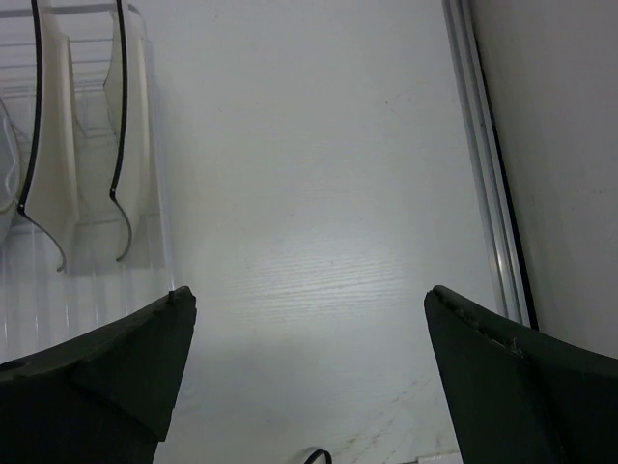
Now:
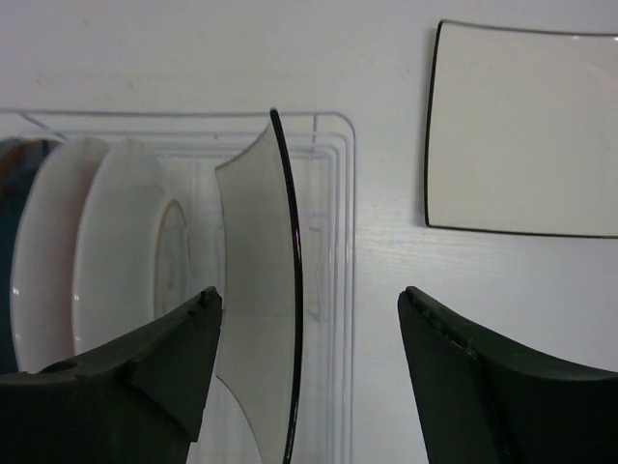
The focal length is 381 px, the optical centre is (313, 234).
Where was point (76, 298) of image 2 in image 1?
out of view
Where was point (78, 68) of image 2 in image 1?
out of view
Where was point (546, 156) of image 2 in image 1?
[335, 58]
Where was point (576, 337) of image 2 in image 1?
[398, 200]
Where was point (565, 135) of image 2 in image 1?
[346, 42]
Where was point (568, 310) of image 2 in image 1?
[386, 179]
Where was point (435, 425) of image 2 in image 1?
on the gripper
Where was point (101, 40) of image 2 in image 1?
out of view
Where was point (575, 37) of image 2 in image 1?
out of view
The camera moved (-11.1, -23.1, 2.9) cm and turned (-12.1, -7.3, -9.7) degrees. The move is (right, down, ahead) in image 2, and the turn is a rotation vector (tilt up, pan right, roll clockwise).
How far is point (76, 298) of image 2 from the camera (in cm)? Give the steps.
In image 1: out of view, so can't triangulate
Estimated depth: about 19.4 cm
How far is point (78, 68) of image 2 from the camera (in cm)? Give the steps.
In image 1: out of view, so can't triangulate
Estimated depth: about 40.4 cm
